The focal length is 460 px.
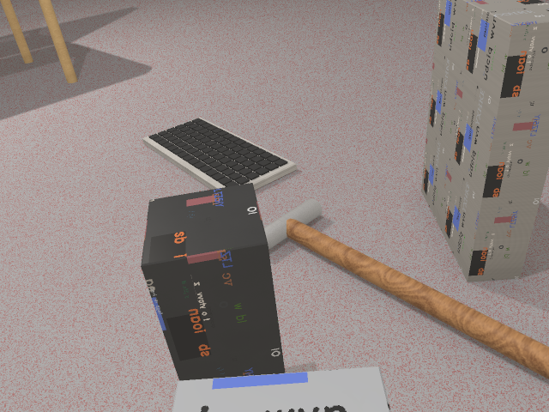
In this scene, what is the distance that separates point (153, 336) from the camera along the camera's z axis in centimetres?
47.7

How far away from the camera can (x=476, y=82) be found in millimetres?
429

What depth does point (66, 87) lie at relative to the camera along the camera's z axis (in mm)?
1257

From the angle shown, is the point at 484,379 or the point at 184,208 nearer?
the point at 184,208

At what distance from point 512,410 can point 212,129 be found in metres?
0.666

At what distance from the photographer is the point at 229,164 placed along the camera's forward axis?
745 millimetres

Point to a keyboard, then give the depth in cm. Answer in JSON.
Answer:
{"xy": [218, 155], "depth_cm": 77.5}

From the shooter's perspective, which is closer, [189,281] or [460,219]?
[189,281]

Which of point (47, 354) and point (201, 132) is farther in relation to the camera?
point (201, 132)

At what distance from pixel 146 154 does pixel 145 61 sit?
2.208 ft

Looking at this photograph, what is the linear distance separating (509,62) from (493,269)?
0.727ft

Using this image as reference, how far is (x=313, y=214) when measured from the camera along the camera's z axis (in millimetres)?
605

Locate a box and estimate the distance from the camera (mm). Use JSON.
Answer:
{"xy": [213, 283], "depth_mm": 265}

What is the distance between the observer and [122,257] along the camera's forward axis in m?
0.594

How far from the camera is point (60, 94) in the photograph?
3.949ft

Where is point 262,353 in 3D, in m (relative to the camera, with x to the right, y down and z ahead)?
(-0.008, 0.097, 0.304)

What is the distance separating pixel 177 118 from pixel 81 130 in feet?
0.679

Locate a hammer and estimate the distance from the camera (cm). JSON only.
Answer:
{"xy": [409, 288], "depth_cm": 46.5}

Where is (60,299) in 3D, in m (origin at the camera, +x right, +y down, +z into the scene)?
(-0.251, 0.109, 0.538)

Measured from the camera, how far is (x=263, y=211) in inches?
25.61
